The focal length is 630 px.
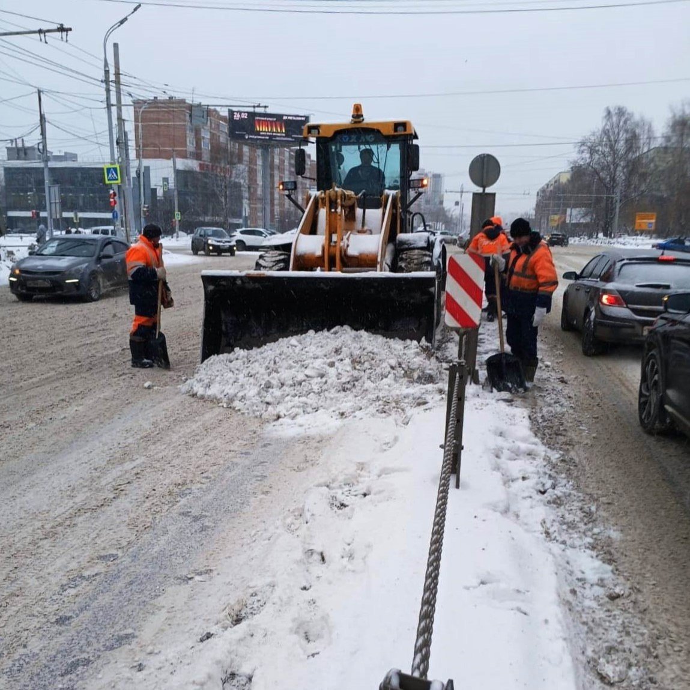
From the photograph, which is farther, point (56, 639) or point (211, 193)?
point (211, 193)

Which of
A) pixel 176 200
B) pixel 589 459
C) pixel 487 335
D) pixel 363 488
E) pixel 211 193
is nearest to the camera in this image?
pixel 363 488

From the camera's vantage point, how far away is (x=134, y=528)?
396 cm

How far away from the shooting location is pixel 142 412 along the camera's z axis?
20.6 feet

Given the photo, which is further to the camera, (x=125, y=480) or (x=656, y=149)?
(x=656, y=149)

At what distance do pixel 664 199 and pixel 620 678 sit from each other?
7915 centimetres

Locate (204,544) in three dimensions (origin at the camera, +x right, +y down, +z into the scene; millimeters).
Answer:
(-844, 1202, 3789)

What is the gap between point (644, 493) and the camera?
4.52 meters

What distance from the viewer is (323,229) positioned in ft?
30.5

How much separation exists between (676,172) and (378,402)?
67.0 m

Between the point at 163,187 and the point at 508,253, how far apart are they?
55916 millimetres

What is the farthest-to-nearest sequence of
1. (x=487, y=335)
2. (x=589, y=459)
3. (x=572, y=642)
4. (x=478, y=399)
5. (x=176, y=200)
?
(x=176, y=200) → (x=487, y=335) → (x=478, y=399) → (x=589, y=459) → (x=572, y=642)

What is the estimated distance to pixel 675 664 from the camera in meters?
2.78

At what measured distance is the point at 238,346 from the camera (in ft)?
25.8

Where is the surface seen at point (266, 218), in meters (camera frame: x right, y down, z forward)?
(-8.13, -13.13, 65.62)

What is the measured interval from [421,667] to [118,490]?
3397 millimetres

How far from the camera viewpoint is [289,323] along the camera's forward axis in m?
7.81

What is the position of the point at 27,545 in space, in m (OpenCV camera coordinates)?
(-1.88, 1.19, 3.73)

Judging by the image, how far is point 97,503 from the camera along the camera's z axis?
4293 millimetres

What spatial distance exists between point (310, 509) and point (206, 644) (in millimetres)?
1282

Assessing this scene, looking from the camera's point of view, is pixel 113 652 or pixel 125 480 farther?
pixel 125 480

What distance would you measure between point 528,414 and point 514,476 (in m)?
1.70

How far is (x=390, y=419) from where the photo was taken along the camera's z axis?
5.76 metres
